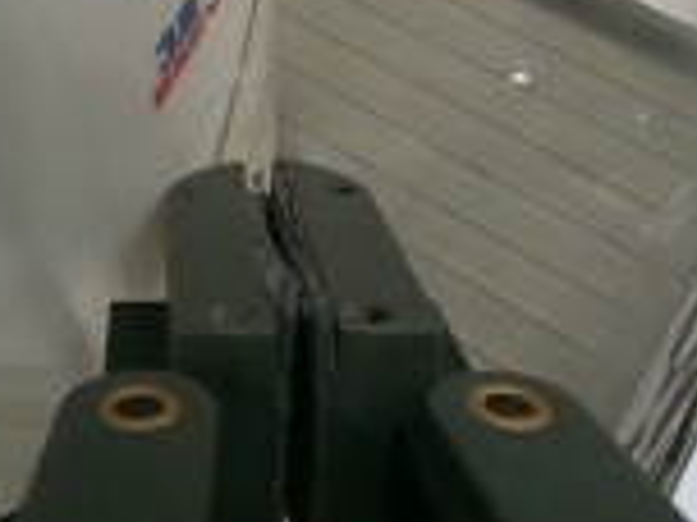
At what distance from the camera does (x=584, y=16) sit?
200 mm

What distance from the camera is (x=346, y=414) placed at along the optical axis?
3.10 inches

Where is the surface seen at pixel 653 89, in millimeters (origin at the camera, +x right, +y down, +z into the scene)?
(55, -32, 196)

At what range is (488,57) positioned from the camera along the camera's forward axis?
0.642 feet

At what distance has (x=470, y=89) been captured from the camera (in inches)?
7.58

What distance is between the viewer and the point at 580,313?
0.178 metres

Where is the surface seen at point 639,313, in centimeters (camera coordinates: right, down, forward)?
(4.8, 0.8, 17.9)

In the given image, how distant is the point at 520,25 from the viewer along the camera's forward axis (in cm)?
19.9

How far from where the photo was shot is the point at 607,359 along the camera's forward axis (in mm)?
176

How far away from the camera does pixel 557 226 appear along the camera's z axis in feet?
0.603

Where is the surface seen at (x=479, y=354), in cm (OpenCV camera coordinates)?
(2.1, 1.5, 17.3)

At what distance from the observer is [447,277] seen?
178 millimetres

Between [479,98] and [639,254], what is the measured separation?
0.130 ft
